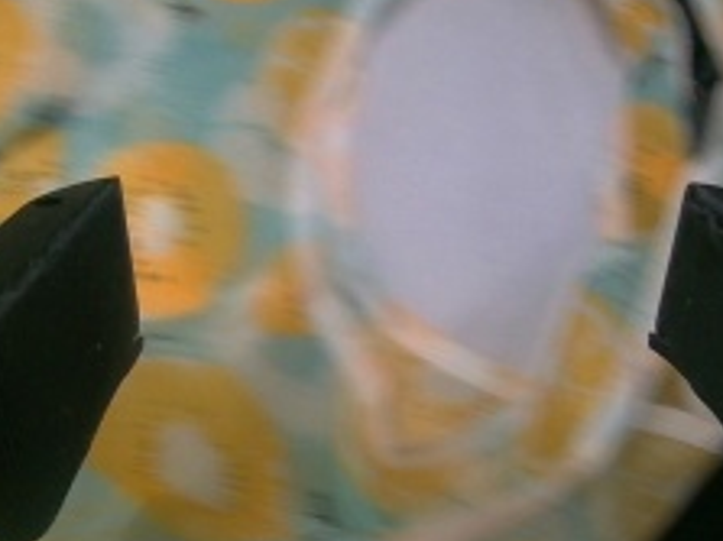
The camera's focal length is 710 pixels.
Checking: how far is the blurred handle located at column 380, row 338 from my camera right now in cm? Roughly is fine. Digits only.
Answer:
17
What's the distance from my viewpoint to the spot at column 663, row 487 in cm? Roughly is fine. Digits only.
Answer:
17
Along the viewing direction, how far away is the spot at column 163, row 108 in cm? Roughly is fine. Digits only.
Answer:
19
